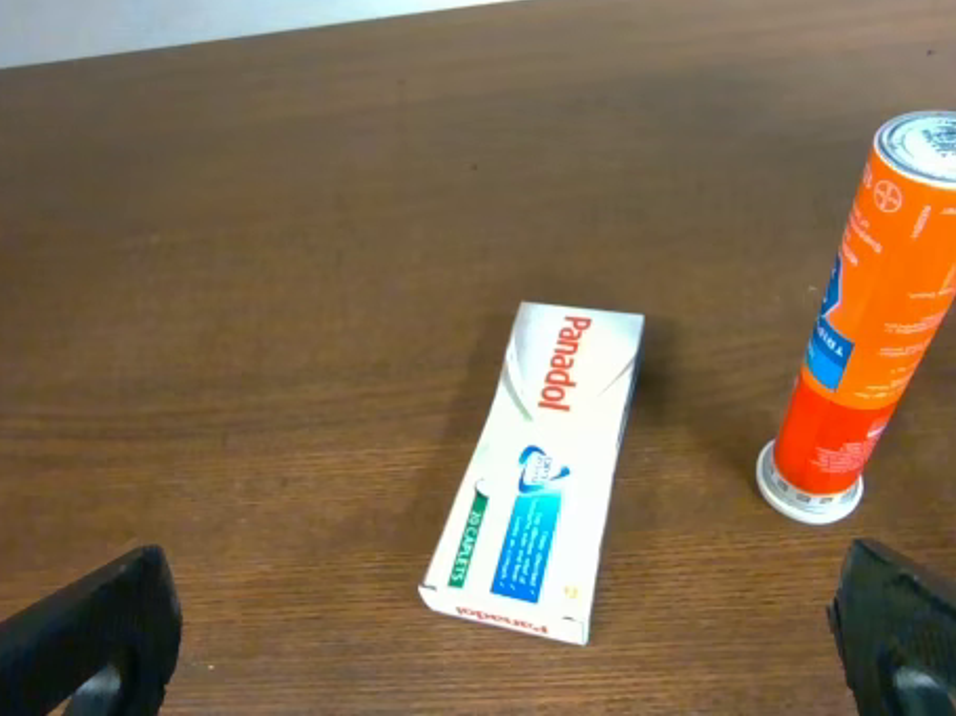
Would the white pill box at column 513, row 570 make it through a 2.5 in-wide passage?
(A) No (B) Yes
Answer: B
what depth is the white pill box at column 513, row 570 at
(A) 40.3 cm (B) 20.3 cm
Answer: B
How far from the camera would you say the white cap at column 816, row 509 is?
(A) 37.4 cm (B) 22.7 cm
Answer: B
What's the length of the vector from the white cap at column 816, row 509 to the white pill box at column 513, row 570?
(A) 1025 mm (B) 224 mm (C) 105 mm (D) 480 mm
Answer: C
